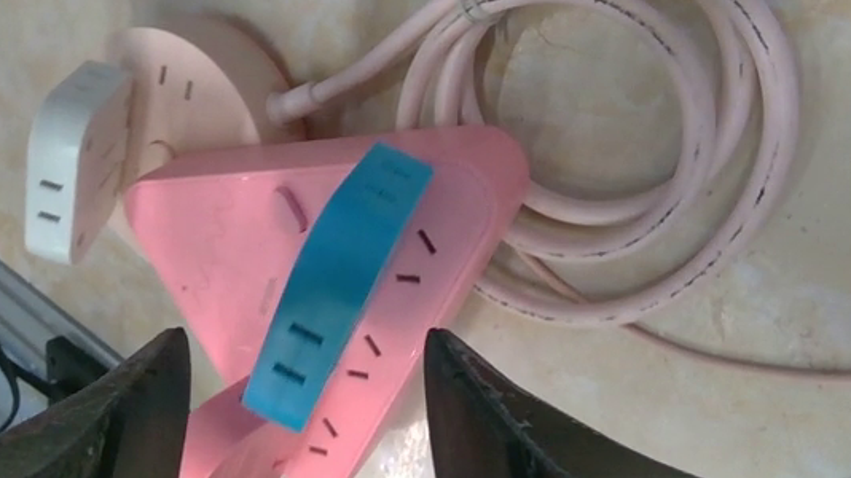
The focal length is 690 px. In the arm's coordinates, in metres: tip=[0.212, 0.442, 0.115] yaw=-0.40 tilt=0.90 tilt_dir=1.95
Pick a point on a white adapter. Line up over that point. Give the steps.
White adapter: pixel (69, 164)
Where the gripper would land: (320, 336)
Gap right in the image ≈ -0.110 m
Gap up in the image ≈ 0.025 m
Image right, in the arm's axes = (cos(yaw), sin(yaw)) = (cos(-0.40), sin(-0.40)) = (0.921, -0.389)
Image up, in the arm's axes = (-sin(yaw), cos(yaw)) = (0.389, 0.921)
Move = gap right × image right + gap up × image up = -0.110 × (0.921, -0.389) + 0.025 × (0.389, 0.921) = (-0.092, 0.066) m
Target = tip + move = (0.212, 0.442) + (-0.092, 0.066) = (0.120, 0.508) m
Distance to move = √((-0.092)² + 0.066²) = 0.113 m
Lined up before the move (within 0.02 m)? 0.113 ≥ 0.02, so no
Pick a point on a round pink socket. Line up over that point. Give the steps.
Round pink socket: pixel (200, 58)
Where the gripper would land: (320, 336)
Gap right in the image ≈ -0.103 m
Gap up in the image ≈ 0.058 m
Image right, in the arm's axes = (cos(yaw), sin(yaw)) = (cos(-0.40), sin(-0.40)) = (0.921, -0.389)
Image up, in the arm's axes = (-sin(yaw), cos(yaw)) = (0.389, 0.921)
Move = gap right × image right + gap up × image up = -0.103 × (0.921, -0.389) + 0.058 × (0.389, 0.921) = (-0.072, 0.093) m
Target = tip + move = (0.212, 0.442) + (-0.072, 0.093) = (0.140, 0.535) m
Distance to move = √((-0.072)² + 0.093²) = 0.118 m
Lined up before the move (within 0.02 m)? 0.118 ≥ 0.02, so no
